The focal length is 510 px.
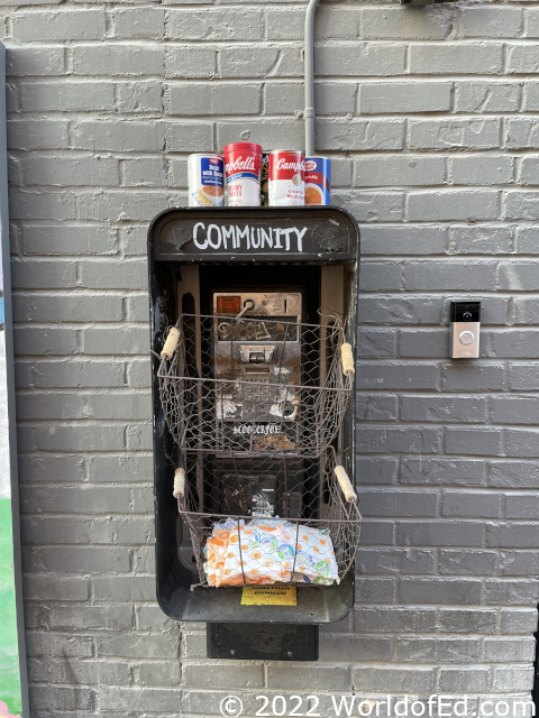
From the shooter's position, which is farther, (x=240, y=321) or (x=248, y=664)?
(x=248, y=664)

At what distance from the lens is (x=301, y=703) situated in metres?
1.78

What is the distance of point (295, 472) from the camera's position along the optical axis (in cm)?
159

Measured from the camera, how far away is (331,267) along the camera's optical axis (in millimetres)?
1574

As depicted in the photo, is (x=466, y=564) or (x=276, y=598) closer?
(x=276, y=598)

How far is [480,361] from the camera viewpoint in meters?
1.68

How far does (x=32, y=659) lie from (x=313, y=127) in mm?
2060

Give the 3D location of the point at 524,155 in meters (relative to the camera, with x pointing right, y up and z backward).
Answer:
(0.82, 0.65, -1.62)

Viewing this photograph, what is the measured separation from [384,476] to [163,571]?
776mm

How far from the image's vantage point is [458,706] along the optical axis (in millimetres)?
1766

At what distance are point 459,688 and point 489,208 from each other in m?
1.64

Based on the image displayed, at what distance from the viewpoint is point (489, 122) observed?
5.30 feet

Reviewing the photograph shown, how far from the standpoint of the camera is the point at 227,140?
1.63 meters

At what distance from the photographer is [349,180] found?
5.37 feet

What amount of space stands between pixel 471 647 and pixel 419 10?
212 cm

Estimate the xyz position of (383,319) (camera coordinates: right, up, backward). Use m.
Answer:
(0.38, 0.13, -1.68)

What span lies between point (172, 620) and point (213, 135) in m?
1.65

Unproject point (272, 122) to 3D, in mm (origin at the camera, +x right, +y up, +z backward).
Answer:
(9, 757, -1623)

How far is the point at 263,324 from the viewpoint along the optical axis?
1.48 meters

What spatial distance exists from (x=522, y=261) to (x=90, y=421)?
5.03ft
